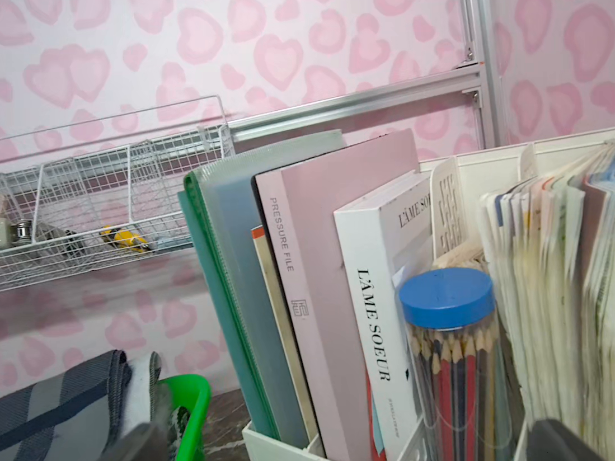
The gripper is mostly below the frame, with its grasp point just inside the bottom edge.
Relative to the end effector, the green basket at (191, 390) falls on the left.
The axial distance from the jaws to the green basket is 0.270m.
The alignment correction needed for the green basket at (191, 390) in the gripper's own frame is 0.189m left and 0.286m down.
